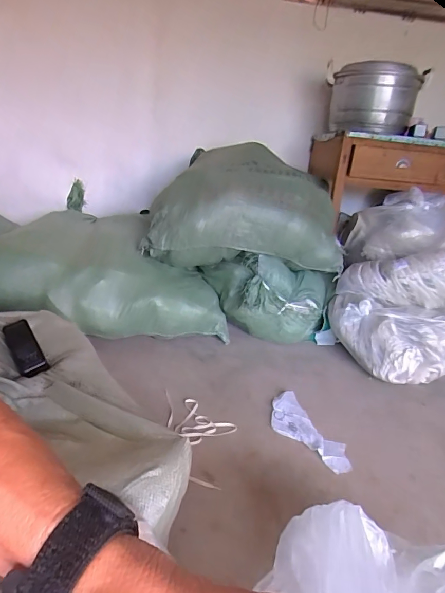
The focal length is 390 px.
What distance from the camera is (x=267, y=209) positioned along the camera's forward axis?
1396 millimetres

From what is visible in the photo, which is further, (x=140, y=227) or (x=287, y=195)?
(x=140, y=227)

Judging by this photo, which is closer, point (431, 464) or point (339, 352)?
point (431, 464)

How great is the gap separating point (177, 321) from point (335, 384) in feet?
1.89

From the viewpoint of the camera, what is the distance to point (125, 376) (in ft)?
3.78

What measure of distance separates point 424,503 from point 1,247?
57.15 inches

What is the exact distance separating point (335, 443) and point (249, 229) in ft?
2.54

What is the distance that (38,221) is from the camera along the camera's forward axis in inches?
67.00

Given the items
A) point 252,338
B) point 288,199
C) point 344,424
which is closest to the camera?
point 344,424

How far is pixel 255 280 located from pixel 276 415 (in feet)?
1.65

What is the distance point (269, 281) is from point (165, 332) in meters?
0.42

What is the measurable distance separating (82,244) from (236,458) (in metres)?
1.01

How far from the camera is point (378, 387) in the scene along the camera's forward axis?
4.185 feet

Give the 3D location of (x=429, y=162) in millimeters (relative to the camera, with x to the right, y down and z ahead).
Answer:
(870, -564, 1622)

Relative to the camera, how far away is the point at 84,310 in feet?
4.24

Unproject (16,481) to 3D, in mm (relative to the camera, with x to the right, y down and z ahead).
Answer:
(-90, 81, 169)

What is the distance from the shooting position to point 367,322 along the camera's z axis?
1342 mm

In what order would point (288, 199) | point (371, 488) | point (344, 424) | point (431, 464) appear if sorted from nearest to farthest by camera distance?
point (371, 488) < point (431, 464) < point (344, 424) < point (288, 199)

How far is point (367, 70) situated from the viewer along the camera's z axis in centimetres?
145.9

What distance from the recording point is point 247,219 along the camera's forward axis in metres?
1.42

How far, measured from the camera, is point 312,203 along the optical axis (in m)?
1.40

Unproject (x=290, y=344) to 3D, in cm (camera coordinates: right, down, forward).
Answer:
(26.3, 18.4, 149.5)

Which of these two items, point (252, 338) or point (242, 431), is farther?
point (252, 338)
